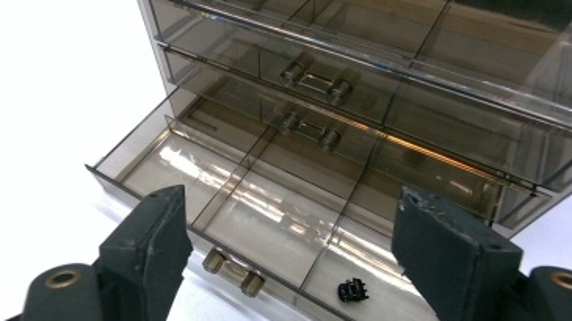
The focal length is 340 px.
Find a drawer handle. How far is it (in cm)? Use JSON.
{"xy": [218, 263], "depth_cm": 18.5}
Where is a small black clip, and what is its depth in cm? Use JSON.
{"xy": [350, 288], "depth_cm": 18.4}
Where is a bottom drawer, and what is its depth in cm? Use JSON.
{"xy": [279, 213], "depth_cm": 22.1}
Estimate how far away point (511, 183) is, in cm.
15.1
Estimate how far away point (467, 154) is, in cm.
15.2
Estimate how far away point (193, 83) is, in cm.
22.5
